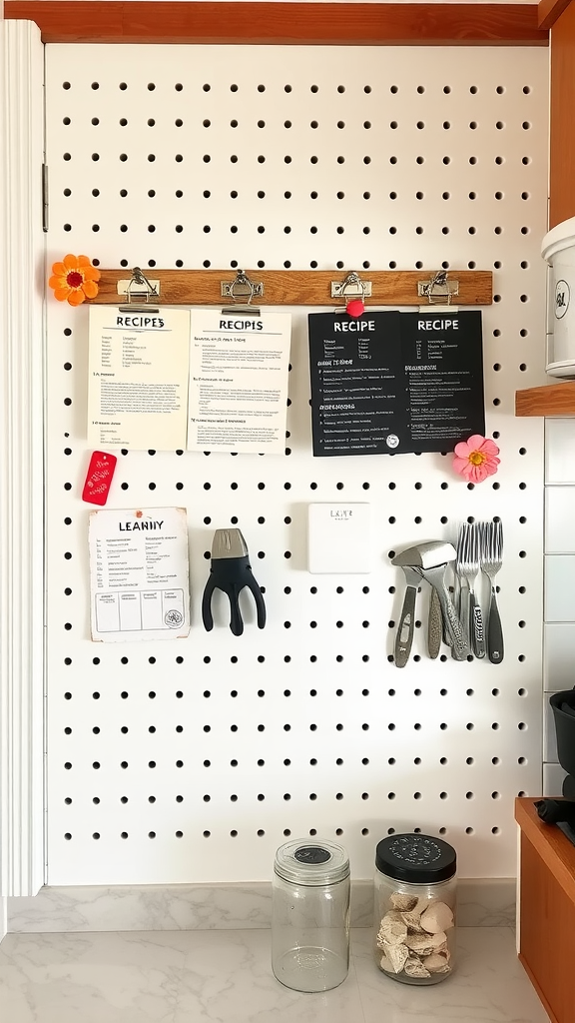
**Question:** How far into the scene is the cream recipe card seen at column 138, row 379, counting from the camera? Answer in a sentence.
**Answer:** Relative to the camera, the cream recipe card seen at column 138, row 379 sits at a depth of 168 cm.

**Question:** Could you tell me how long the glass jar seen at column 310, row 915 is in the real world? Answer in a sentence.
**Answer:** The longest visible dimension of the glass jar seen at column 310, row 915 is 19 cm.

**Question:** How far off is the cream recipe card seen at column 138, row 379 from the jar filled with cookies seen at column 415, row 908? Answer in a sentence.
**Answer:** distance from the jar filled with cookies seen at column 415, row 908 to the cream recipe card seen at column 138, row 379 is roughly 77 cm

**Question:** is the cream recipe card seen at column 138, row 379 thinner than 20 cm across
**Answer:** Yes.

